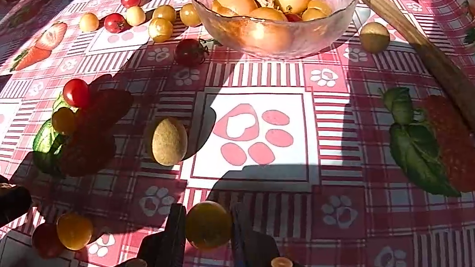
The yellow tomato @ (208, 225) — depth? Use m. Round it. About 0.10 meters from the camera.
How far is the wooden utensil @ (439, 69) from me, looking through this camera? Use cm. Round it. It's roughly 16 centimeters from the lens.
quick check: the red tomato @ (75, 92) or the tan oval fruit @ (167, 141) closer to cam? The tan oval fruit, it seems.
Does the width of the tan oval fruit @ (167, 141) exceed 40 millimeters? nope
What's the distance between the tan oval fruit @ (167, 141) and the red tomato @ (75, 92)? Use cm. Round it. Looks like 10 centimeters.
